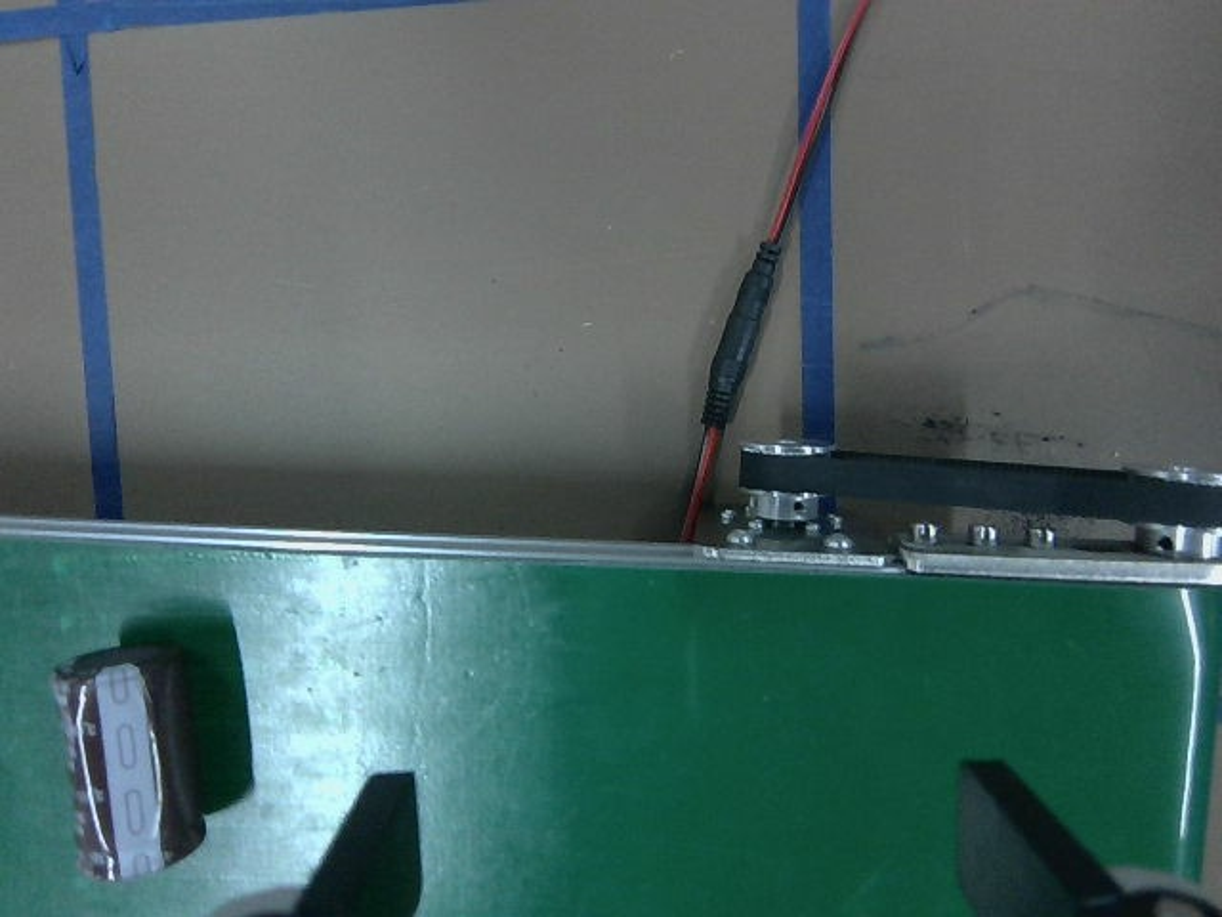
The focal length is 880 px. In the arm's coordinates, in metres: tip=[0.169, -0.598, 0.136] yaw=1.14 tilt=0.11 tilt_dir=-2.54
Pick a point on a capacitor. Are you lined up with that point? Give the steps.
Capacitor: at (121, 698)
Going straight down, the gripper lands at: (688, 676)
Error right in the image ≈ -0.151 m
Error up in the image ≈ -0.005 m
Image right, in the arm's axes = (cos(yaw), sin(yaw)) = (cos(1.14), sin(1.14)) = (0.418, 0.909)
Image up, in the arm's axes = (-sin(yaw), cos(yaw)) = (-0.909, 0.418)
Move = error right × image right + error up × image up = -0.151 × (0.418, 0.909) + (-0.005) × (-0.909, 0.418) = (-0.059, -0.139) m
Target = tip + move = (0.169, -0.598) + (-0.059, -0.139) = (0.110, -0.737) m
Length of the move = √((-0.059)² + (-0.139)²) = 0.151 m
Lined up (within 0.02 m)? 0.151 ≥ 0.02, so no
